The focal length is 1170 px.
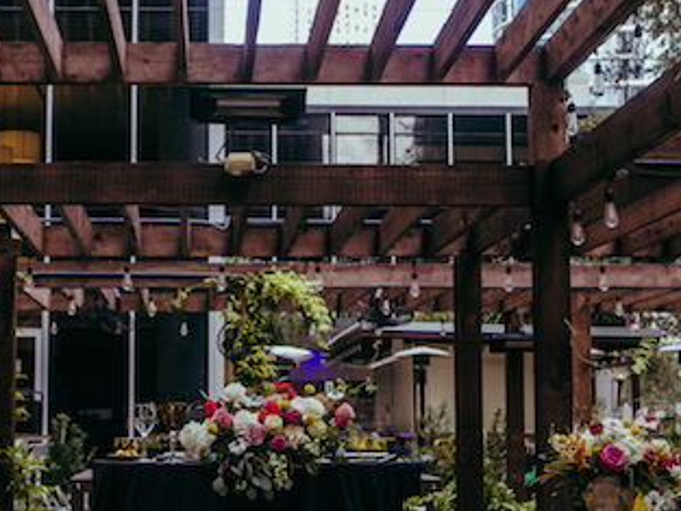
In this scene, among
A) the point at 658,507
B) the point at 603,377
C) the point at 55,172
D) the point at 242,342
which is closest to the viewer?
the point at 658,507

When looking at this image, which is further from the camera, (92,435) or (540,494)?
(92,435)

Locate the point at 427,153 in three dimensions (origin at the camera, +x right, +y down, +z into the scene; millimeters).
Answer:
(1188, -1413, 16434)

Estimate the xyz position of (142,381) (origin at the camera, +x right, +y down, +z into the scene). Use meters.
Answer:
(-2.77, 1.77, 16.14)

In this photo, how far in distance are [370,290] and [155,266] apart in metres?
2.43

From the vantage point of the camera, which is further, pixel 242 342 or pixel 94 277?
pixel 94 277

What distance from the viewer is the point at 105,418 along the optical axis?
16201mm

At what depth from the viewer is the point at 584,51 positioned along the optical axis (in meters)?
6.40

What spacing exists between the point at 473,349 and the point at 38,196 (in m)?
3.40

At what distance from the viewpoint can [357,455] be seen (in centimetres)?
560

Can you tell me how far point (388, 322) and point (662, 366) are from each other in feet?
46.5

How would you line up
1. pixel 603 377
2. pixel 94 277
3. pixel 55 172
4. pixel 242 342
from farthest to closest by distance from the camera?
pixel 603 377 → pixel 94 277 → pixel 242 342 → pixel 55 172

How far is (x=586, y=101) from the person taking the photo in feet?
87.1

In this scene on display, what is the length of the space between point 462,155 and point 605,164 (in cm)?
1089

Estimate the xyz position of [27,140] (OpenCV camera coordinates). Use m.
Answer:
(-3.51, -1.30, 12.89)

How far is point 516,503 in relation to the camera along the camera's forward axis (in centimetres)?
796

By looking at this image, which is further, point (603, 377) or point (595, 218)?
point (603, 377)

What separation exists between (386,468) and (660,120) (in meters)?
1.85

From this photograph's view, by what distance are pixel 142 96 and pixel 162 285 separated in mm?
3857

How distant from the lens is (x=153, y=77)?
664cm

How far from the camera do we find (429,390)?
18538 millimetres

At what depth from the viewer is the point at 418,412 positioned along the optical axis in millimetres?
16793

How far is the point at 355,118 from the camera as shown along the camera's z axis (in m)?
16.1
